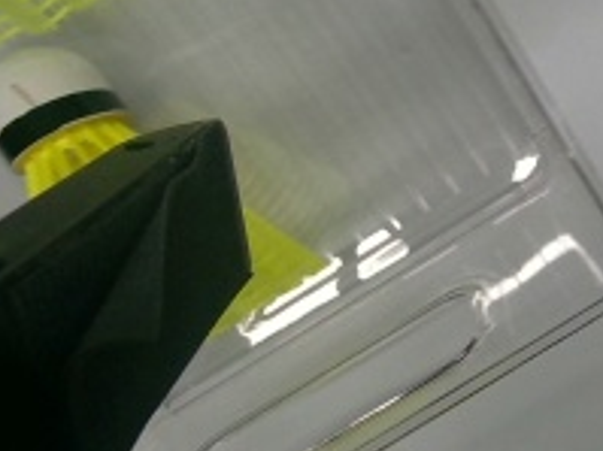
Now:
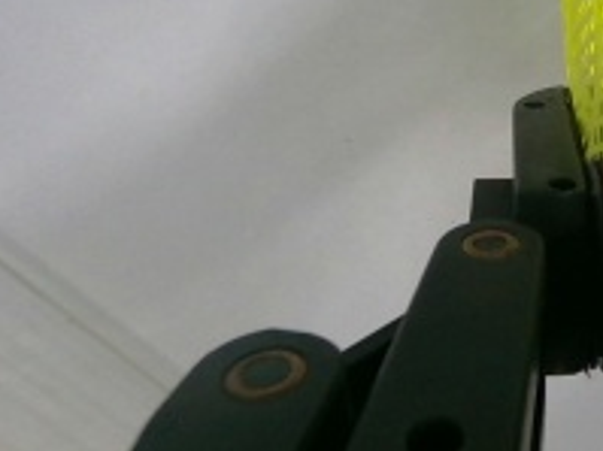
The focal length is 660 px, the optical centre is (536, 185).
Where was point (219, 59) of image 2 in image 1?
out of view
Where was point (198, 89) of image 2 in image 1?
out of view
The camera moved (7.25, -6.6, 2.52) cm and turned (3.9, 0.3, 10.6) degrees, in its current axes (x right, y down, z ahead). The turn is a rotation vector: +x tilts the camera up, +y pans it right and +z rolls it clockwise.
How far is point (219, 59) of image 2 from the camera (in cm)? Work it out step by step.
In image 1: out of view, so can't triangulate
Depth ≈ 14.8 cm
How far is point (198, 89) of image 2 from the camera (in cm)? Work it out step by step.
In image 1: out of view, so can't triangulate
Depth ≈ 14.8 cm
